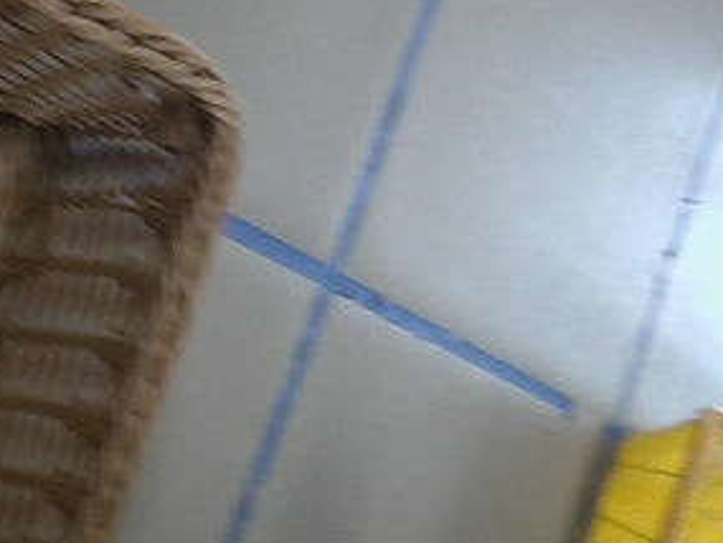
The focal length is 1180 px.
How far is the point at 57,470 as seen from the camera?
1.229 ft

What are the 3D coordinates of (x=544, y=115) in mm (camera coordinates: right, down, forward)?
(107, -93, 709)

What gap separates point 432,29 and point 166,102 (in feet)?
0.815

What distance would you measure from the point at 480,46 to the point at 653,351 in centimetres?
38.5

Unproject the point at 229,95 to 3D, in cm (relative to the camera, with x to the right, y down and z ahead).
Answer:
(-4.3, -5.8, 38.1)

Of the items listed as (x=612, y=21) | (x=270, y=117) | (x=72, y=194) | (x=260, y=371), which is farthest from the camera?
(x=612, y=21)

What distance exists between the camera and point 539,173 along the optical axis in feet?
2.367

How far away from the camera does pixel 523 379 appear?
761 mm

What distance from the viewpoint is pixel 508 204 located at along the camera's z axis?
69.7cm

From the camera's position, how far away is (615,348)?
876 millimetres

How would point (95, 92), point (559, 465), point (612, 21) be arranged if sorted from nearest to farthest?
point (95, 92)
point (612, 21)
point (559, 465)

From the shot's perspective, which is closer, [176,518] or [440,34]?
[176,518]

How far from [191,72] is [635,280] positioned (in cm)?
57.4

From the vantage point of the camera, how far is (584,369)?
0.838 m

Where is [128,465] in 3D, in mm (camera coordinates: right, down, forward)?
(-75, 62, 379)

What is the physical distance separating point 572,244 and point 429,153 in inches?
7.70

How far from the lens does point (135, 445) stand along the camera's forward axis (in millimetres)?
378

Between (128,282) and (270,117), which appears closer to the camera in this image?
(128,282)

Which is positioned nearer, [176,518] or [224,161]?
[224,161]

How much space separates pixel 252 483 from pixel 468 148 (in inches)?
8.57

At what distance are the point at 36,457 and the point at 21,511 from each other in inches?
0.67

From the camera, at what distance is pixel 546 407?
799mm

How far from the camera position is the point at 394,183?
0.595m
